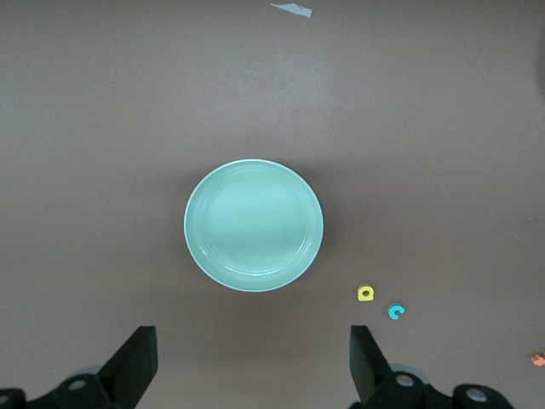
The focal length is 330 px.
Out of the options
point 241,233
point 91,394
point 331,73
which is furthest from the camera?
point 241,233

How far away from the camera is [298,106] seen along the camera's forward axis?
0.457 metres

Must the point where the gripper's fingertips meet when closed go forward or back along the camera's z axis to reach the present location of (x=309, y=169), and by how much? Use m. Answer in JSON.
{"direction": "forward", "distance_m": 0.313}

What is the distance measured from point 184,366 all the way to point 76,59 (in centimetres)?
49.8

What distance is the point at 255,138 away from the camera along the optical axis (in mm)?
466

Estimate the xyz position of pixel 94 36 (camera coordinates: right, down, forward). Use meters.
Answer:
(-0.239, -0.227, 0.432)

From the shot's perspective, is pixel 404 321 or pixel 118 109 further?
pixel 404 321

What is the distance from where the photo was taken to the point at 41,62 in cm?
43.9

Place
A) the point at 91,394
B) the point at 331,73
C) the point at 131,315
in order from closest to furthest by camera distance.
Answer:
1. the point at 91,394
2. the point at 331,73
3. the point at 131,315

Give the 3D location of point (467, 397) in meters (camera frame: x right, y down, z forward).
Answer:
(0.055, 0.055, 0.094)

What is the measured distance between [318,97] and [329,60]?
49 millimetres

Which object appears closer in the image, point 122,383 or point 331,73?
point 122,383

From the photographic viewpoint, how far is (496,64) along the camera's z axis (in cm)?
44.5

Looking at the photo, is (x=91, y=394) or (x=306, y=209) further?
(x=306, y=209)

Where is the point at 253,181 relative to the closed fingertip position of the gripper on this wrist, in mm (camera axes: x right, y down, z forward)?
(-21, -100, 312)

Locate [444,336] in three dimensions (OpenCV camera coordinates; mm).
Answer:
(284, 214, 548)

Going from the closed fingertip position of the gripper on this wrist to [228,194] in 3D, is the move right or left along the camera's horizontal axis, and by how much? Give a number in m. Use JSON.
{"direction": "left", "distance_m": 0.057}

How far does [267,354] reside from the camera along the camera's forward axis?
0.553 metres

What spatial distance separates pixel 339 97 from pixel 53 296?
0.536 m

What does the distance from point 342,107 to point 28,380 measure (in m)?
0.683

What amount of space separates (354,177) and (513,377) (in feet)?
1.512

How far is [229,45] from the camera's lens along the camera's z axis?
1.432 feet

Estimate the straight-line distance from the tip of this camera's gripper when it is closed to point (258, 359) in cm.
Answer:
43.7

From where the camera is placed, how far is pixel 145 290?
52.2 centimetres

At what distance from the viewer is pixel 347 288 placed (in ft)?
1.719

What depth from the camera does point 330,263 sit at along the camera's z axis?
51.3cm

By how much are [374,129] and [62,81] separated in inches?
17.08
